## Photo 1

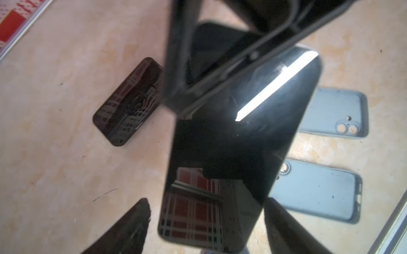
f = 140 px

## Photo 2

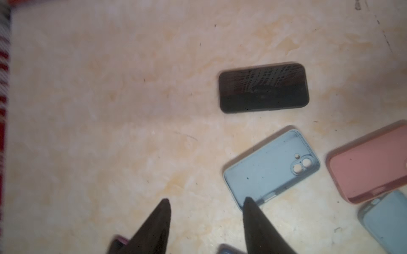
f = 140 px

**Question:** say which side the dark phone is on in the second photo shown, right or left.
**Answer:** right

